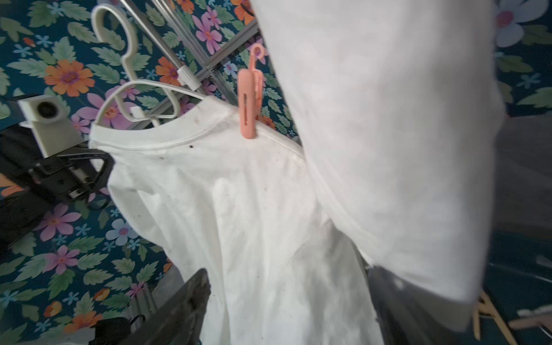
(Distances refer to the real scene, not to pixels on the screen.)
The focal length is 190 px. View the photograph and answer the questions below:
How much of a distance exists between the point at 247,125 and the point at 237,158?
0.044 m

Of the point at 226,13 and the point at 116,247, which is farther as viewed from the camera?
the point at 116,247

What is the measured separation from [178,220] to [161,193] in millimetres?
47

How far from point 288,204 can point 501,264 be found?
30.5 centimetres

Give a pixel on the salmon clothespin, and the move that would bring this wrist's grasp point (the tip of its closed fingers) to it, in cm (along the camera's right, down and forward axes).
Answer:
(249, 101), offset (-3.4, -10.9, 8.6)

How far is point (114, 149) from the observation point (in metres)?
0.261

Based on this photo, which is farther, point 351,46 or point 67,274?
point 67,274

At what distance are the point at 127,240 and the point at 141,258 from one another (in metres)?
0.083

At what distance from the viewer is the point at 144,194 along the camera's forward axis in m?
0.303

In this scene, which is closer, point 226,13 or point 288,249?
point 288,249

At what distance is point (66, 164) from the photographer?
28.6 centimetres

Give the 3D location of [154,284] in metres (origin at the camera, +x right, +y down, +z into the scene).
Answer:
(-0.501, 0.417, 0.743)

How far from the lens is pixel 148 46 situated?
688 mm

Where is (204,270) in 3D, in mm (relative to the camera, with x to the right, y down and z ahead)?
(-42, 50, 100)

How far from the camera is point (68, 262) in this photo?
0.596m

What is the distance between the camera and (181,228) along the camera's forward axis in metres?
0.306

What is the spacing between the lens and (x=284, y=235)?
21.0cm

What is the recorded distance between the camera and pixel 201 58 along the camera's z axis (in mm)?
787
